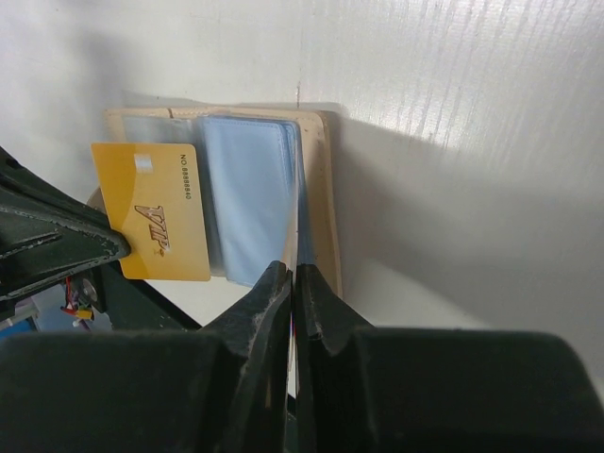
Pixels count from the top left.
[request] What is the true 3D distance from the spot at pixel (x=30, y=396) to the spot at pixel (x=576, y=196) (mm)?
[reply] approx 131 mm
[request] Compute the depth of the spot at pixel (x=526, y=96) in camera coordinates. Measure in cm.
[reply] Approximately 10.6 cm.
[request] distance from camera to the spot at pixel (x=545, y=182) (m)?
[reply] Maybe 0.111 m.
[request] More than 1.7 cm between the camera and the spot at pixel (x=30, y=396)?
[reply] Yes.
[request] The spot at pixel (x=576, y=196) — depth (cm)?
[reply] The spot at pixel (x=576, y=196) sits about 10.7 cm away.
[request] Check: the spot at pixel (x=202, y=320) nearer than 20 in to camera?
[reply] Yes.
